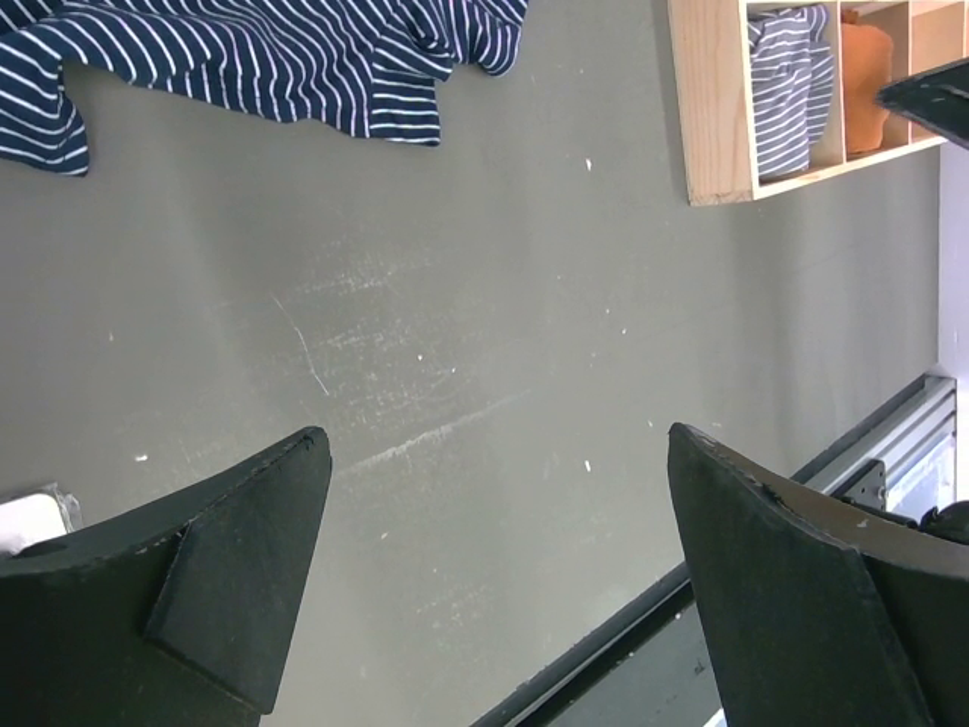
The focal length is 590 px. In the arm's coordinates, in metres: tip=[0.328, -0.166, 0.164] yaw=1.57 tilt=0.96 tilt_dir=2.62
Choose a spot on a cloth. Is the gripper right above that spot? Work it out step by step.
Cloth: pixel (792, 61)
Spot straight below the gripper: (313, 384)
Gap right in the picture ≈ 0.285 m
Gap up in the picture ≈ 0.189 m
Picture right, in the arm's axes = (cos(yaw), sin(yaw)) = (cos(1.57), sin(1.57)) = (0.001, 1.000)
Picture up, in the arm's axes = (-sin(yaw), cos(yaw)) = (-1.000, 0.001)
Move = gap right * picture right + gap up * picture up = 0.285 * (0.001, 1.000) + 0.189 * (-1.000, 0.001) = (-0.189, 0.285) m
New position = tip + move = (0.328, -0.166) + (-0.189, 0.285) = (0.139, 0.119) m
Length of the move = sqrt((-0.189)^2 + 0.285^2) = 0.342 m
Lined up (within 0.02 m)? 0.342 >= 0.02, so no
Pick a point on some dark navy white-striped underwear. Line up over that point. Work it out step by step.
Dark navy white-striped underwear: pixel (358, 67)
Spot straight below the gripper: (313, 384)
Gap right in the picture ≈ 0.017 m
Gap up in the picture ≈ 0.139 m
Picture right, in the arm's axes = (cos(yaw), sin(yaw)) = (cos(1.57), sin(1.57)) = (0.001, 1.000)
Picture up, in the arm's axes = (-sin(yaw), cos(yaw)) = (-1.000, 0.001)
Move = gap right * picture right + gap up * picture up = 0.017 * (0.001, 1.000) + 0.139 * (-1.000, 0.001) = (-0.139, 0.017) m
New position = tip + move = (0.328, -0.166) + (-0.139, 0.017) = (0.189, -0.149) m
Length of the move = sqrt((-0.139)^2 + 0.017^2) = 0.140 m
Already lined up (within 0.02 m)? 0.140 >= 0.02, so no
